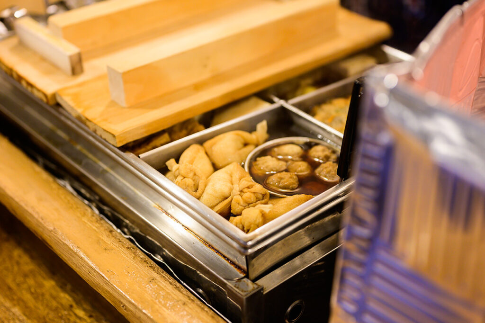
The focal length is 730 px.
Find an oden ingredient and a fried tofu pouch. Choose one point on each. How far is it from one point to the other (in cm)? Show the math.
Oden ingredient: pixel (235, 145), depth ≈ 88.9 cm
Fried tofu pouch: pixel (266, 212), depth ≈ 78.7 cm
Offset in the image plane ≈ 8.2 cm
Depth offset = 88.9 - 78.7 = 10.2 cm
Distance = √(offset in the image plane² + depth offset²) = √(8.2² + 10.2²) = 13.1 cm
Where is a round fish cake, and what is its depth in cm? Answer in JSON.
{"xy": [268, 165], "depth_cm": 87.6}
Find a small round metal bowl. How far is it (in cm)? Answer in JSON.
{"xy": [277, 143], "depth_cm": 91.3}
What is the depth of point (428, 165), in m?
0.514
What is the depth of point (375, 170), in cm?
53.2
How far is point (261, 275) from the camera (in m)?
0.757
